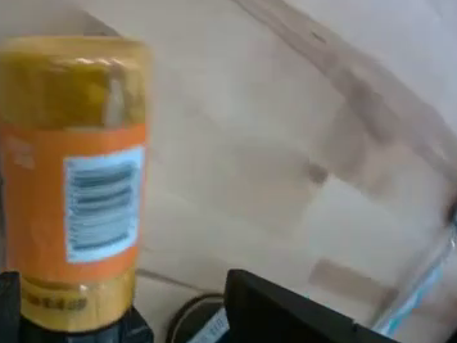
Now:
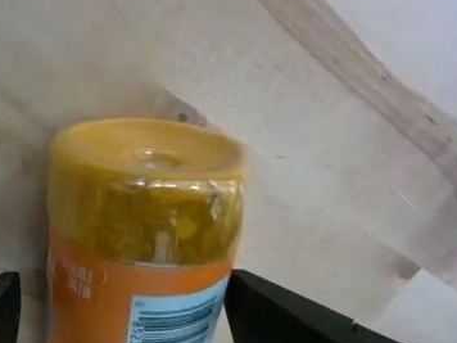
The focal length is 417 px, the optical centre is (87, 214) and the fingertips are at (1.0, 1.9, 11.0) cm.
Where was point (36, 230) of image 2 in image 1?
out of view
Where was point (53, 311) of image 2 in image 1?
[6, 193]
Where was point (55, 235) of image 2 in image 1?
[1, 124]
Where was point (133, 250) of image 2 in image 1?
[61, 118]
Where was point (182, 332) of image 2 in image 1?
[111, 189]
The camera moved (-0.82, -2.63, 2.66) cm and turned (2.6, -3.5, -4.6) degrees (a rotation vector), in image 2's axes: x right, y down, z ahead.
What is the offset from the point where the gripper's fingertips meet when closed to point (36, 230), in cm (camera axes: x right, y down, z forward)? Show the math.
In image 1: out of view, so can't triangulate
Depth ≈ 12.4 cm
Right of the camera = (x − centre x) × depth ÷ focal length = (36 − 87) × 12.4 ÷ 417 = -1.5 cm
Down from the camera = (y − centre y) × depth ÷ focal length = (230 − 214) × 12.4 ÷ 417 = 0.5 cm
Offset = (right, down, depth) − fingertips = (-1.5, 0.5, 12.4) − (1.0, 1.9, 11.0) = (-2.5, -1.4, 1.4) cm
Would closing now pinch that exact spot? no
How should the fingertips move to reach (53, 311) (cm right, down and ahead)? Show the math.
In image 1: (6, 193)
Lens distortion: small
With the camera's turn undone = (6, 193) rotated by (-2.6, 3.5, 4.6) degrees = (33, 207)
Disparity in y = 207 − 311 = -104 px
Pixels from centre = 207 − 214 = -7 px
Depth = (focal length × move down − pixels from centre × move ahead) ÷ disparity = (417 × (-2.63) − (-7) × 2.66) ÷ (-104) = (-1096.71 − (-18.62)) ÷ (-104) = -1078.09 ÷ (-104) = 10.4 cm
Right of the camera = (x − centre x) × depth ÷ focal length = (53 − 87) × 10.4 ÷ 417 = -0.8 cm
Down from the camera = (y − centre y) × depth ÷ focal length = (311 − 214) × 10.4 ÷ 417 = 2.4 cm
Offset = (right, down, depth) − fingertips = (-0.8, 2.4, 10.4) − (1.0, 1.9, 11.0) = (-1.8, 0.5, -0.6) cm
Would closing now pinch that exact spot? yes
